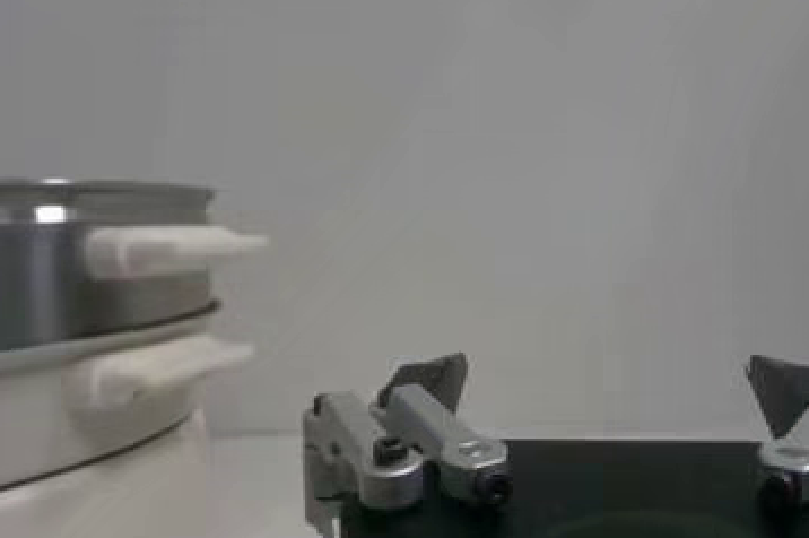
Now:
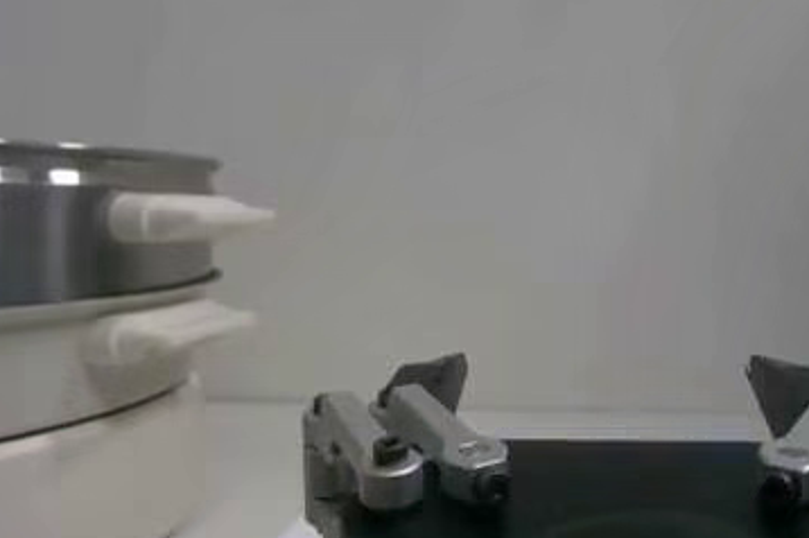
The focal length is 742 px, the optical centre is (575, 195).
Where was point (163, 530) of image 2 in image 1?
out of view
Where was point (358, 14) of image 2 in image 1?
[365, 31]
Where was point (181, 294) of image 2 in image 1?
[175, 330]
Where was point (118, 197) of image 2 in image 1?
[95, 233]
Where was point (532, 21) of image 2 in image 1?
[541, 25]
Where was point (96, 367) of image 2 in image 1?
[80, 412]
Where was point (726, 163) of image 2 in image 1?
[752, 159]
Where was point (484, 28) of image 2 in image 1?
[493, 36]
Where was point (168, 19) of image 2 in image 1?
[179, 50]
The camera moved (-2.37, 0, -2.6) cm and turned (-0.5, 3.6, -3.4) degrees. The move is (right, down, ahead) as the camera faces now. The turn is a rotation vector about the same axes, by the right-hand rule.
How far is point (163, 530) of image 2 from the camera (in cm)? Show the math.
Match in image 1: out of view, so can't triangulate
Estimated depth ≈ 40.9 cm
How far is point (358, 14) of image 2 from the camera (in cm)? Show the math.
Match in image 1: (365, 31)
Lens distortion: small
Without the rotation = (365, 31) rotated by (0.5, -3.6, 3.4) degrees = (324, 7)
Disparity in x = 324 − 358 = -34 px
Pixels from centre = 324 − 575 = -251 px
Depth = (focal length × move right − pixels from centre × move ahead) ÷ disparity = (742 × (-2.37) − (-251) × (-2.6)) ÷ (-34) = (-1758.54 − 652.6) ÷ (-34) = -2411.14 ÷ (-34) = 70.9 cm
